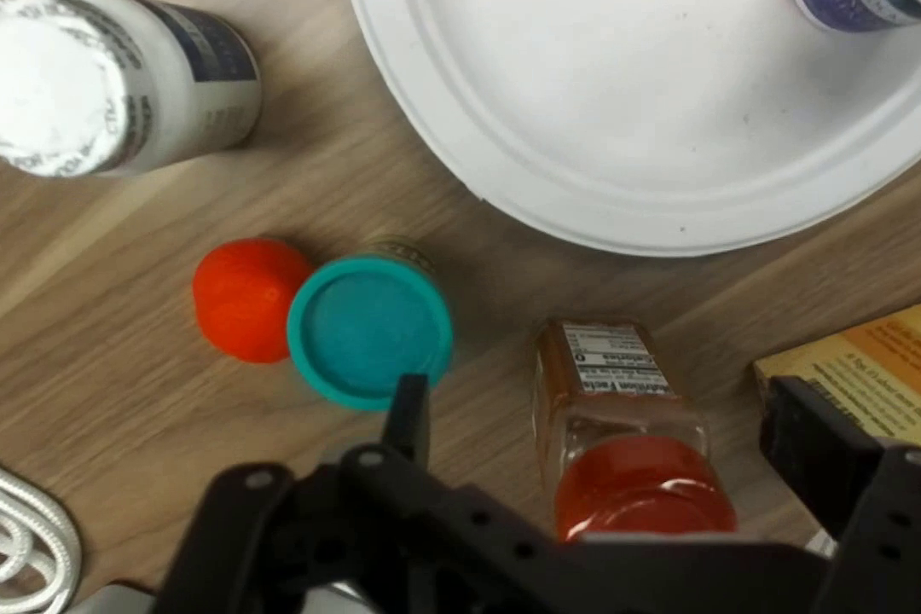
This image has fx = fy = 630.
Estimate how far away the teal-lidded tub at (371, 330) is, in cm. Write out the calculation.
Actual span ≈ 5.1 cm
Edges: (295, 365), (442, 295)
Apparent span = √((442 − 295)² + (365 − 295)²) = 163 px
Depth = focal length × actual span ÷ apparent span = 630 × 5.1 ÷ 163 = 19.7 cm
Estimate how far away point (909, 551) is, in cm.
8.5
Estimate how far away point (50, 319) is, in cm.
24.9
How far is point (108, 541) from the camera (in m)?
0.289
